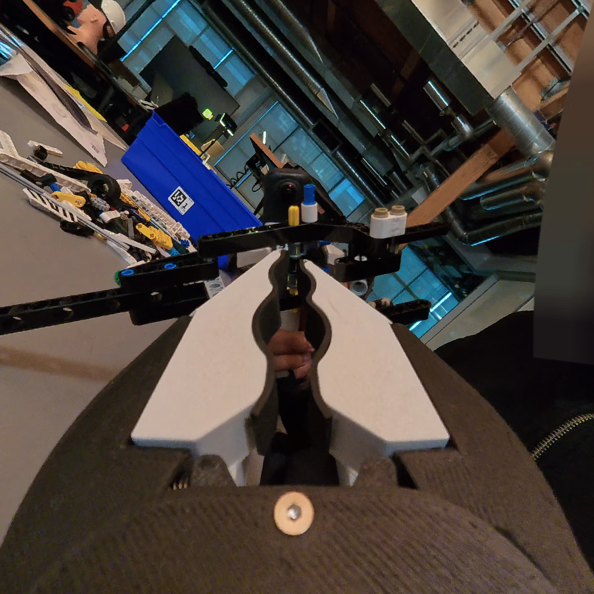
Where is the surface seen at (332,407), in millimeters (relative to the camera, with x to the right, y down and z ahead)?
(8, 24, 71)

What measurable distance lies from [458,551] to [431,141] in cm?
470.6

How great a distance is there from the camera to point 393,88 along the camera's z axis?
4.083 metres

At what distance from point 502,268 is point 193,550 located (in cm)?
450.8

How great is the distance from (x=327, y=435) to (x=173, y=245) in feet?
1.152

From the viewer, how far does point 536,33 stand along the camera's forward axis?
2599 mm

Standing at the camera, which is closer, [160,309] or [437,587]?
[437,587]

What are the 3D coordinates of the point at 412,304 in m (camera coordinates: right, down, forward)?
(0.058, 0.004, 0.165)

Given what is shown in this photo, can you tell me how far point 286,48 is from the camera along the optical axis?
483.0 centimetres

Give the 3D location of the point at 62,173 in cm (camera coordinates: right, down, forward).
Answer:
(-22.1, -11.7, 31.0)

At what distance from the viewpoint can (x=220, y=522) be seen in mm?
50

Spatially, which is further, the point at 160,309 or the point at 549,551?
the point at 160,309

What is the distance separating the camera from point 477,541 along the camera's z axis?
0.048m

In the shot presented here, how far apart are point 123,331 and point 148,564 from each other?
193 millimetres

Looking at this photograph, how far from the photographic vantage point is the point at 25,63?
384 mm

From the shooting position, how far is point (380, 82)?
424.5cm

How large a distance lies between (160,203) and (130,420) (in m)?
0.572

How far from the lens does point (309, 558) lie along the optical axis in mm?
46

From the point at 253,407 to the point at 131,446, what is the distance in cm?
2.4

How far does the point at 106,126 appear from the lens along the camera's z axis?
2.301ft
